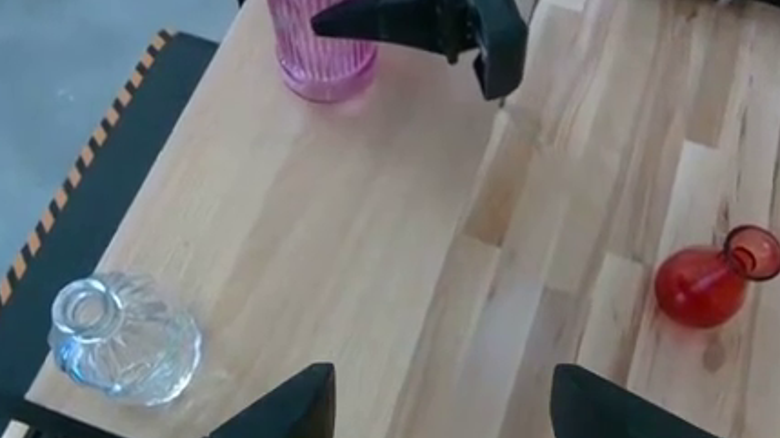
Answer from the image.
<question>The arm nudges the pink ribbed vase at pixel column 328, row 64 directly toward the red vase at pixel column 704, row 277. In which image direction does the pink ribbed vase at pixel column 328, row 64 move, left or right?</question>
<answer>right</answer>
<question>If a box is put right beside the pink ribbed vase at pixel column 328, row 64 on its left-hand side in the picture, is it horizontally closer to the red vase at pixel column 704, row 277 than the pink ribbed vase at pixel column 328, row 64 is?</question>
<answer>no</answer>
